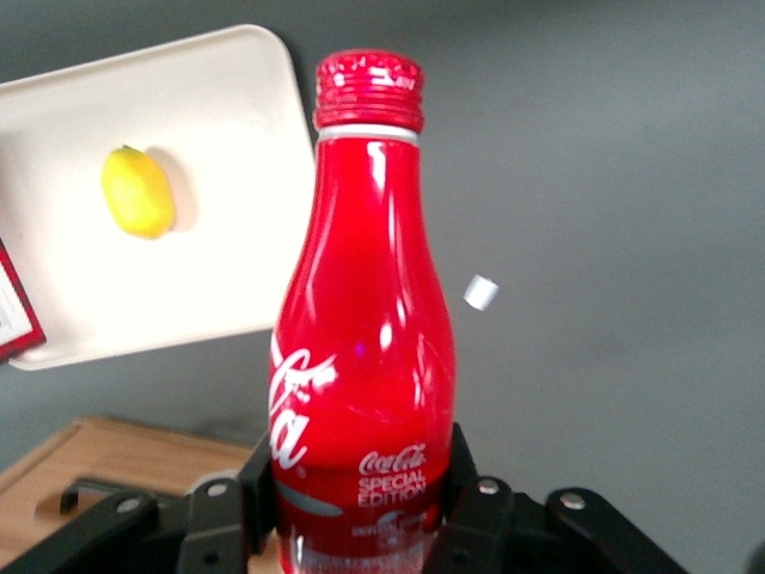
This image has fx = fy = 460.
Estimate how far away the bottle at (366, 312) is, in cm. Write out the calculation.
True size ≈ 4.2 cm
Opposite edges: (281, 309), (448, 316)
Size in pixels = sqrt((448 - 281)^2 + (316 - 309)^2) = 167 px
Distance from the camera = focal length * true size / size in pixels = 460 * 4.2 / 167 = 11.6 cm
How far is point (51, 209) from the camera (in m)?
0.44
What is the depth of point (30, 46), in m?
0.40
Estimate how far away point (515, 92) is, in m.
0.40
